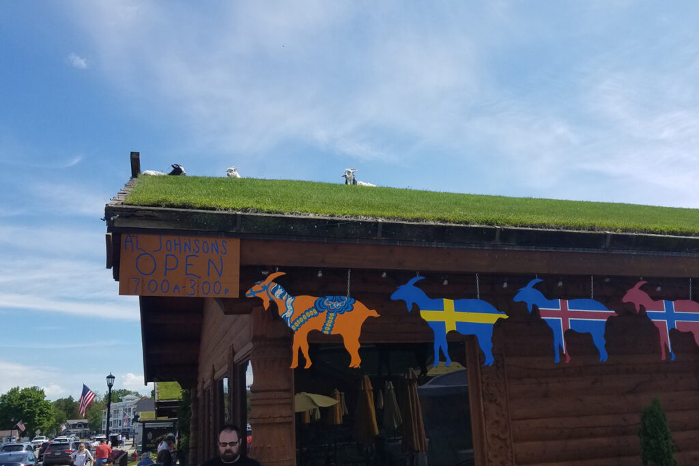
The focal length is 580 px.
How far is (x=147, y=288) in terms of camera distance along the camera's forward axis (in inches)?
203

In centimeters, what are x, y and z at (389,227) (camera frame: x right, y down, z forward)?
(41, -6, 588)

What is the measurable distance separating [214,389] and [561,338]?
21.5 feet

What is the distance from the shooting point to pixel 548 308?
633 centimetres

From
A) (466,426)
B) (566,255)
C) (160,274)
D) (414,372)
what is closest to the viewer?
(160,274)

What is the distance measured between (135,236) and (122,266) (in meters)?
0.30

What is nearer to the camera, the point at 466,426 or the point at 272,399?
the point at 272,399

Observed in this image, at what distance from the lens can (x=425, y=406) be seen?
1012 cm

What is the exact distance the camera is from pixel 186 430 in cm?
2211

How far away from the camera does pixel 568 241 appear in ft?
21.0

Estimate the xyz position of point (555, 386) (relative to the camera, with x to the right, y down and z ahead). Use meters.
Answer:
(2.49, 1.86, 6.99)

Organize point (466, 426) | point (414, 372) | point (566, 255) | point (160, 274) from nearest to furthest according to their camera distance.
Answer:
point (160, 274) → point (566, 255) → point (466, 426) → point (414, 372)

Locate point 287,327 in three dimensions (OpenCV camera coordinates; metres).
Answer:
(-0.66, 1.00, 6.10)

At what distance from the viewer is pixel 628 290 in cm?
673

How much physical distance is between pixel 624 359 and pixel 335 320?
400 cm

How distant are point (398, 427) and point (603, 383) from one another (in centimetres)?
528

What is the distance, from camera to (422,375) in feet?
32.7

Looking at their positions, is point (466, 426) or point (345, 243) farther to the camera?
point (466, 426)

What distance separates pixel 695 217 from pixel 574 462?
17.5 ft

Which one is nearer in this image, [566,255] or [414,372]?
[566,255]

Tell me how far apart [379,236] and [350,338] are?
107cm

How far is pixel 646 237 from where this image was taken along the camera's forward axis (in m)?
6.57

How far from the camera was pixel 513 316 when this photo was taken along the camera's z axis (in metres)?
7.04
